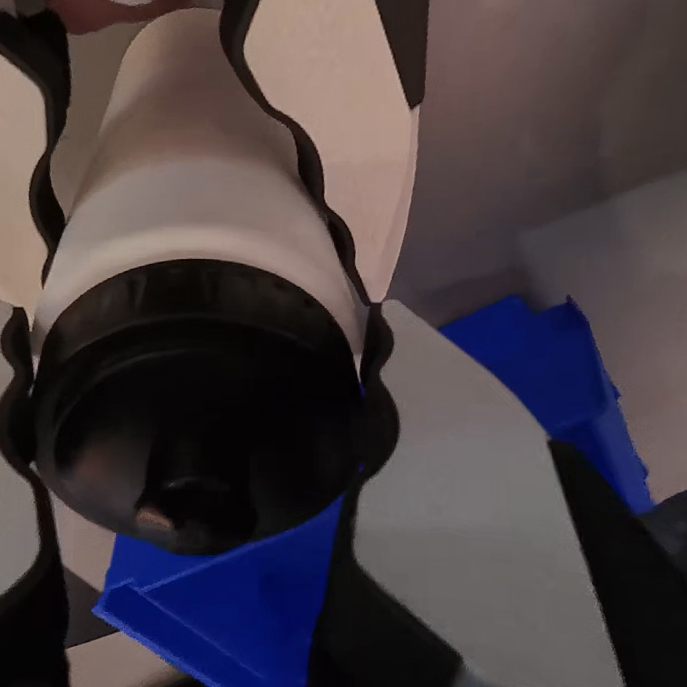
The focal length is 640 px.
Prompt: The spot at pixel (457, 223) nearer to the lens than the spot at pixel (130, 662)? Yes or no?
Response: Yes

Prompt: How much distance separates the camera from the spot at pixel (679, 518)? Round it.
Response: 25 centimeters

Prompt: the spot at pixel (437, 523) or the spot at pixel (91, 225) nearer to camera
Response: The spot at pixel (437, 523)

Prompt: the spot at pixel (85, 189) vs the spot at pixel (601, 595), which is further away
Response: The spot at pixel (85, 189)

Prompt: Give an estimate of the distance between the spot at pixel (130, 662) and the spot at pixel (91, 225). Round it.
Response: 60 centimeters

